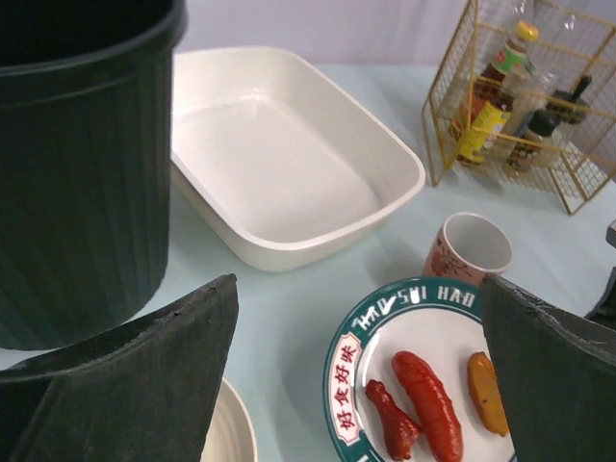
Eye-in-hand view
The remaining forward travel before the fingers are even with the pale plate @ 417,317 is 105 mm.
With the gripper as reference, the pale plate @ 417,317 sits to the right.
